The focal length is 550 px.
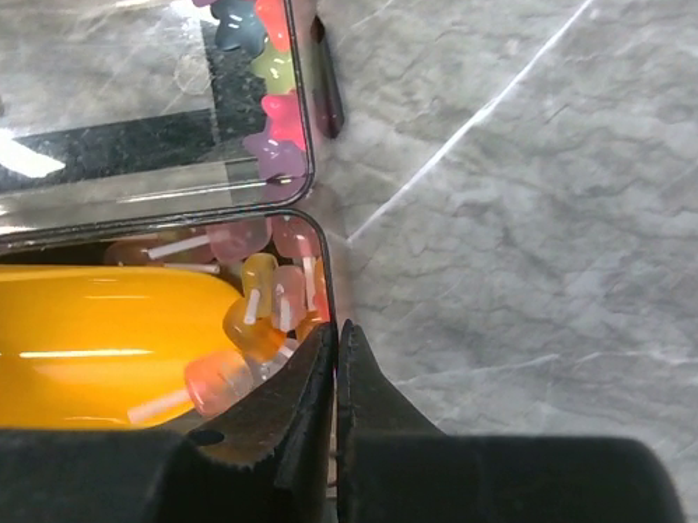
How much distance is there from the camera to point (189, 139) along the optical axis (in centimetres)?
18.7

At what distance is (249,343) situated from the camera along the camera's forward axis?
0.594 ft

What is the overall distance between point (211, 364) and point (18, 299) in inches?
2.61

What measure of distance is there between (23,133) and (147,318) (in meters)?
0.08

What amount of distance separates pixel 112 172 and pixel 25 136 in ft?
0.10

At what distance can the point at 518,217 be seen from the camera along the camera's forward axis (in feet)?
0.62

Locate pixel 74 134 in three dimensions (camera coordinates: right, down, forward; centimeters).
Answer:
(-9.4, -4.3, 18.9)

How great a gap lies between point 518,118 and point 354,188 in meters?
0.06

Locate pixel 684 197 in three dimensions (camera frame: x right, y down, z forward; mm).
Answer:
(113, -22, 183)

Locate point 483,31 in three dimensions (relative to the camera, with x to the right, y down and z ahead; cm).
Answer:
(4.2, -7.3, 17.4)

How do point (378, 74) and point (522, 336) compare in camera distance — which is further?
point (522, 336)

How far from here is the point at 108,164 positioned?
0.19 metres

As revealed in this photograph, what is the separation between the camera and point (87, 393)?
0.19 meters

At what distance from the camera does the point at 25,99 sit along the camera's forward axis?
0.613ft

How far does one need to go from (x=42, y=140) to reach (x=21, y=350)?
72 millimetres

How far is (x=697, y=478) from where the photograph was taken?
8.30 inches

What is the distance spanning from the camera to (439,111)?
18.1cm

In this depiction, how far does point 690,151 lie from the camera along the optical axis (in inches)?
7.06

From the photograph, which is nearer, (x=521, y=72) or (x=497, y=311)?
(x=521, y=72)

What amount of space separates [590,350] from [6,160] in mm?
219
